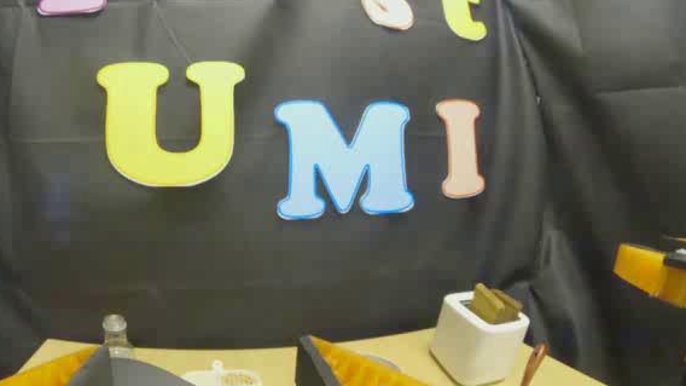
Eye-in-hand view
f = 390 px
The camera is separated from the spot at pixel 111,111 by 76 cm.
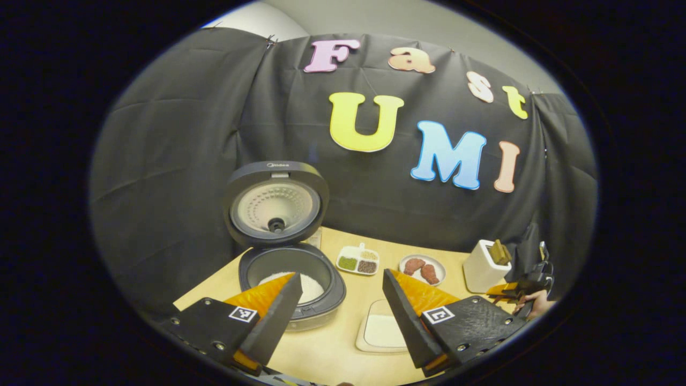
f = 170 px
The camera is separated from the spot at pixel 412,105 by 65 cm.
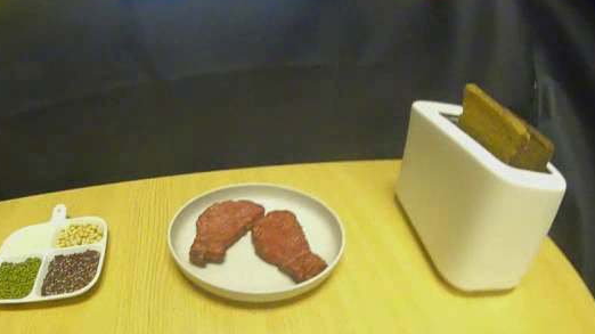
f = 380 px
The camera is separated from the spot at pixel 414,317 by 34 cm.
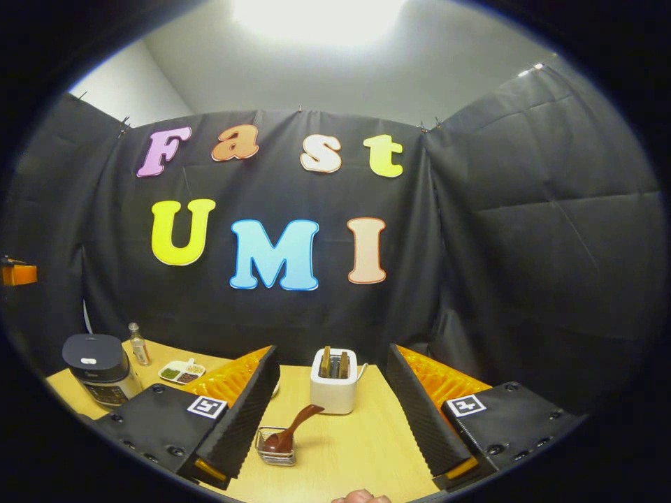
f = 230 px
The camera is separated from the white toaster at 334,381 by 46 cm.
